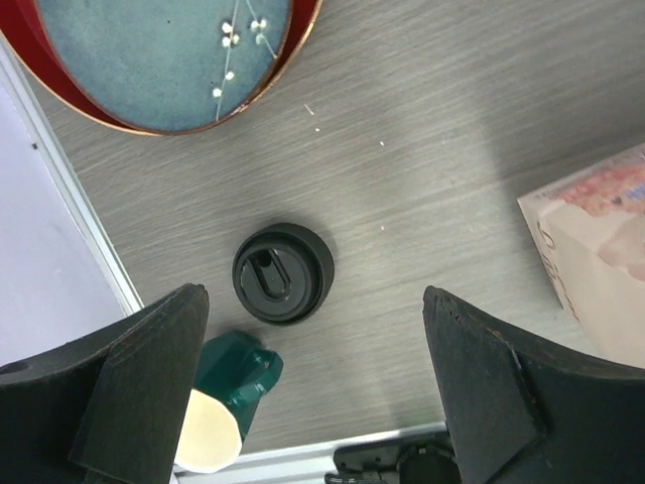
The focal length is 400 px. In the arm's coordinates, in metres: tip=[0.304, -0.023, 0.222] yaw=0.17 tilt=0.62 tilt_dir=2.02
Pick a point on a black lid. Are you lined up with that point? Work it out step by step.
Black lid: pixel (283, 266)
Where the gripper would land if lowered straight down: (361, 199)
Error right in the picture: about -0.061 m
Error up in the picture: about -0.053 m
Picture right, in the arm's axes = (cos(yaw), sin(yaw)) = (cos(0.17), sin(0.17)) = (0.986, 0.169)
Picture up, in the arm's axes = (-sin(yaw), cos(yaw)) = (-0.169, 0.986)
Move = error right * picture right + error up * picture up = -0.061 * (0.986, 0.169) + (-0.053) * (-0.169, 0.986) = (-0.051, -0.063) m
Target = tip + move = (0.304, -0.023) + (-0.051, -0.063) = (0.253, -0.086) m
Length of the move = sqrt((-0.051)^2 + (-0.063)^2) = 0.081 m
Lined up (within 0.02 m)? 0.081 >= 0.02, so no
